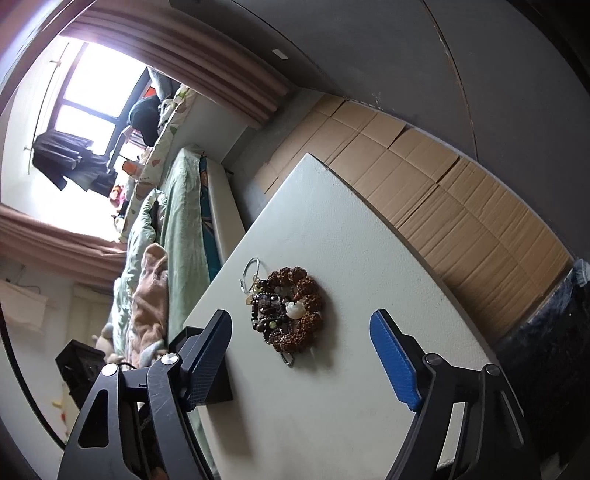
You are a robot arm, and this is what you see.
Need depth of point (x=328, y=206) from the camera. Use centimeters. 23.3 cm
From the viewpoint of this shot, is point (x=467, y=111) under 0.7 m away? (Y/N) Y
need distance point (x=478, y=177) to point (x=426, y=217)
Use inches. 8.2 in
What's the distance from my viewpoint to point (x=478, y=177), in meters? 0.460 m
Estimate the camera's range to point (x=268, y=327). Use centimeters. 23.1 cm
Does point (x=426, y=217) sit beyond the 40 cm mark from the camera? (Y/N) Y
